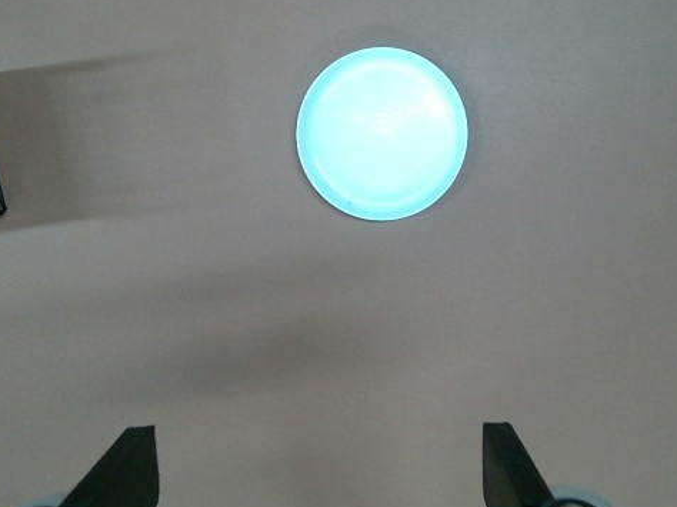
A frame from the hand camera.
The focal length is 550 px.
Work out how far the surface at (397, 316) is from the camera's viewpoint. 64.0 cm
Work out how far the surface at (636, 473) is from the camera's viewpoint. 65.8 cm
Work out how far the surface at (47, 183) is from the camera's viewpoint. 63.3 cm
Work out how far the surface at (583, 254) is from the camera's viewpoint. 61.7 cm
